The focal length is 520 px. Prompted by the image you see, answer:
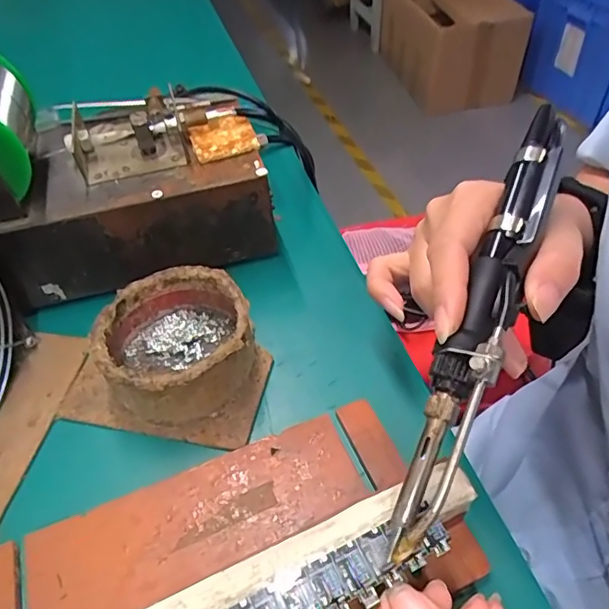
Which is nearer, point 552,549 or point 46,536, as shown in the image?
point 46,536

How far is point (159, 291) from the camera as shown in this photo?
318 mm

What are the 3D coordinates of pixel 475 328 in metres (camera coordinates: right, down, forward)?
(0.069, 0.010, 0.213)

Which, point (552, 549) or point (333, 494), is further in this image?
point (552, 549)

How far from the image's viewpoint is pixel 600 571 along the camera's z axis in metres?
0.288

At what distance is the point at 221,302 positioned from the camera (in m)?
0.323

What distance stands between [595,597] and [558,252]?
0.199 metres

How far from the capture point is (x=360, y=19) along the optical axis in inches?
96.93

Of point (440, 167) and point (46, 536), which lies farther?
point (440, 167)

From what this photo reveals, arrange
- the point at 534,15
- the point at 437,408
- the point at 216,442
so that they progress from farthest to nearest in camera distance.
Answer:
the point at 534,15 → the point at 216,442 → the point at 437,408

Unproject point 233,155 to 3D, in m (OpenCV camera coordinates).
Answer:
(-0.045, -0.094, 0.332)

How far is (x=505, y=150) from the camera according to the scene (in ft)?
6.821

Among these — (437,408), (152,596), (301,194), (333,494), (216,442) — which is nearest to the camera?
(437,408)

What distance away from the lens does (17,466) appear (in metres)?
0.275

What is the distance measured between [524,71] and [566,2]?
10.24 inches

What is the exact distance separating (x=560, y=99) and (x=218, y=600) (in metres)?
2.139

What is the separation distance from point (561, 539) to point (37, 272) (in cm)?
35.1

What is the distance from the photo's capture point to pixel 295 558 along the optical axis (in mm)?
201

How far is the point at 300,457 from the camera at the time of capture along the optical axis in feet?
0.861

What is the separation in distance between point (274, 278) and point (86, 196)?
128mm

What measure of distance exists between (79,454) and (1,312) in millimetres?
90

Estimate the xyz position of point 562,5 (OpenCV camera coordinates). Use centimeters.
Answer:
(88.0, -102.1, 179.1)

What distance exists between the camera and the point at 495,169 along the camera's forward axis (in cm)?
207.8
